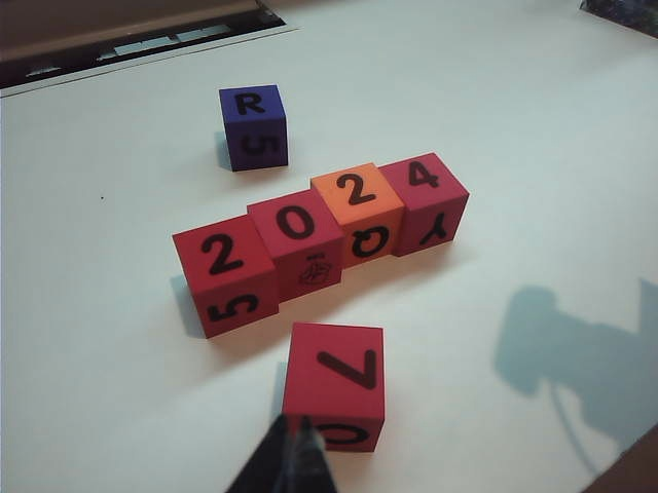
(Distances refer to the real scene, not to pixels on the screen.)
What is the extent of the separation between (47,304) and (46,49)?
374 mm

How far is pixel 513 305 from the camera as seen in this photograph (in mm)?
330

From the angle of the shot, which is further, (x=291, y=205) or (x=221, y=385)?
(x=291, y=205)

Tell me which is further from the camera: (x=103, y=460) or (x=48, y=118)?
(x=48, y=118)

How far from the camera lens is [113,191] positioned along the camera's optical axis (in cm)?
38.8

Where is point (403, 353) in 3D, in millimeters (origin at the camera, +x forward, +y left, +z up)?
(302, -43, -69)

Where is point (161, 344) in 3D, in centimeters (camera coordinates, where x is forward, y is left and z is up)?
(29.9, 11.2, -6.2)

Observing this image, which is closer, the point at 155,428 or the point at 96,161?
the point at 155,428

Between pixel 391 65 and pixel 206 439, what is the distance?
17.60 inches

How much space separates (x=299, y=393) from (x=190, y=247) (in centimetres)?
11.7

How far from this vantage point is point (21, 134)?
17.01 inches

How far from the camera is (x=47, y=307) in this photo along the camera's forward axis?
314 millimetres

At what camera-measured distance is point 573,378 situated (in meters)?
0.296

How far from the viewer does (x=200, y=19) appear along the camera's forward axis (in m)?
0.600

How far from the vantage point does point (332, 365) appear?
0.241 meters

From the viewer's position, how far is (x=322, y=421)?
22.9 centimetres

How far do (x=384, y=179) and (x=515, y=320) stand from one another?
5.31 inches
